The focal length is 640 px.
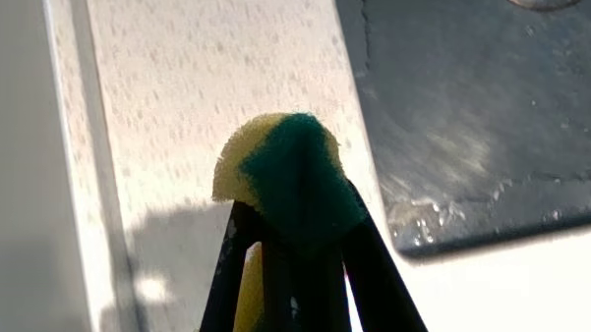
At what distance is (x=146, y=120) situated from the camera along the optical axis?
39.7 centimetres

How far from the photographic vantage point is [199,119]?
1.309 ft

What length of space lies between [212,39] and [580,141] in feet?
1.227

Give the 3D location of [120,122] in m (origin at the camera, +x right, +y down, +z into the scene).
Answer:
(-0.110, -0.027, 0.396)

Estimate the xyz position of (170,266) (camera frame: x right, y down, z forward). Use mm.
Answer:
(-75, 60, 371)

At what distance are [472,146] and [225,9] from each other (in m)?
0.287

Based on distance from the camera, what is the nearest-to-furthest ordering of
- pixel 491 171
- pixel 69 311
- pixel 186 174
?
pixel 69 311 < pixel 186 174 < pixel 491 171

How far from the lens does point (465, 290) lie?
1.166ft

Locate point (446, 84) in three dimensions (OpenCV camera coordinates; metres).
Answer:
(0.137, -0.073, 0.616)

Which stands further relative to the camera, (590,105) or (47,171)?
(590,105)

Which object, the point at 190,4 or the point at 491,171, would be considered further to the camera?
the point at 491,171

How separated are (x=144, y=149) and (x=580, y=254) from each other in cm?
25.8

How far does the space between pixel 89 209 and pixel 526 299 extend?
24.2 cm

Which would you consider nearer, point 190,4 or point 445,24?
point 190,4

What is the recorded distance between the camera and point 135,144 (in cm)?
39.2

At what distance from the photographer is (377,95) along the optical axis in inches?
23.92

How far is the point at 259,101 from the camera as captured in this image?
15.88 inches

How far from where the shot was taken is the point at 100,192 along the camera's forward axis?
348 mm

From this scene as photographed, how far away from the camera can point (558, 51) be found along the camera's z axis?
0.635 m

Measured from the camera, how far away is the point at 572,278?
361 millimetres

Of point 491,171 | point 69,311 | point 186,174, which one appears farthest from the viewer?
point 491,171

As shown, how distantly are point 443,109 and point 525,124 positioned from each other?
76 millimetres

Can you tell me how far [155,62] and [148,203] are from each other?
9.3 centimetres
